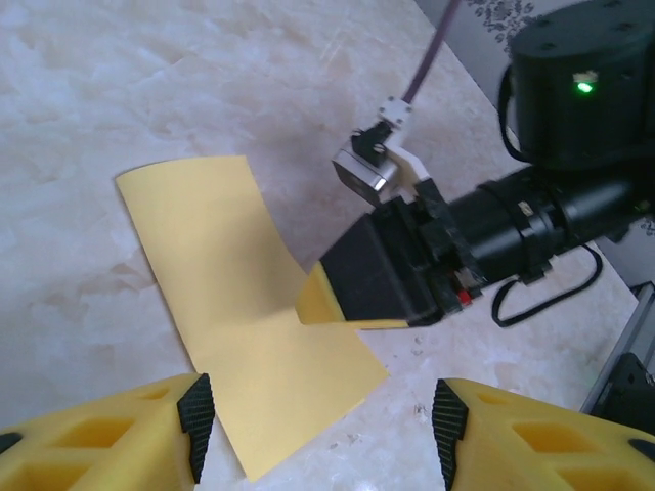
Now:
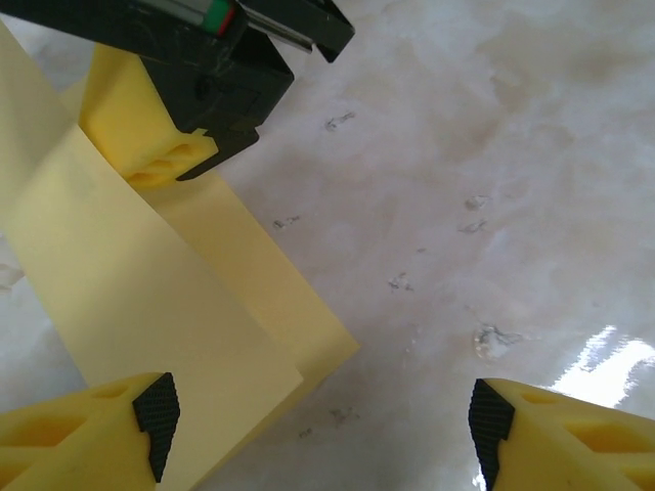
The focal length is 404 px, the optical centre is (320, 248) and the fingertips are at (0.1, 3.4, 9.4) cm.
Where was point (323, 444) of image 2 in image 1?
[342, 454]
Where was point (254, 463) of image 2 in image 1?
[303, 461]
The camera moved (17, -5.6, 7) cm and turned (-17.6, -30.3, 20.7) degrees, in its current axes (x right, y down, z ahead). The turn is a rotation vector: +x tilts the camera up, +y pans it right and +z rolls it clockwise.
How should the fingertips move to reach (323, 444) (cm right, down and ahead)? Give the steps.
In image 1: (342, 454)
Lens distortion: small
Corrected for the turn = (342, 454) rotated by (17.6, 30.3, -20.7) degrees = (631, 279)
Shift in x = 631 - 323 = 308 px
Pixels from centre = 631 - 320 = 311 px
Depth = (focal length · move right - pixels from centre · move ahead) / shift = (404 · 17 - 311 · 7) / 308 = (6868 - 2177) / 308 = 4691 / 308 = 15.2 cm
Right of the camera = (x - centre x) · depth / focal length = (323 - 320) · 15.2 / 404 = 0.1 cm
Down from the camera = (y - centre y) · depth / focal length = (444 - 248) · 15.2 / 404 = 7.4 cm
Offset = (right, down, depth) - fingertips = (0.1, 7.4, 15.2) - (0.1, 3.4, 9.4) = (0.0, 4.0, 5.8) cm
Would the fingertips close on that exact spot? no
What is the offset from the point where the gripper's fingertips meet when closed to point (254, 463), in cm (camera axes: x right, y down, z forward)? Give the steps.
In image 1: (303, 461)
Lens distortion: small
Corrected for the turn = (303, 461) rotated by (17.6, 30.3, -20.7) degrees = (583, 294)
Shift in x = 583 - 254 = 329 px
Pixels from centre = 583 - 320 = 263 px
Depth = (focal length · move right - pixels from centre · move ahead) / shift = (404 · 17 - 263 · 7) / 329 = (6868 - 1841) / 329 = 5027 / 329 = 15.3 cm
Right of the camera = (x - centre x) · depth / focal length = (254 - 320) · 15.3 / 404 = -2.5 cm
Down from the camera = (y - centre y) · depth / focal length = (463 - 248) · 15.3 / 404 = 8.1 cm
Offset = (right, down, depth) - fingertips = (-2.5, 8.1, 15.3) - (0.1, 3.4, 9.4) = (-2.6, 4.7, 5.9) cm
Would the fingertips close on that exact spot? no
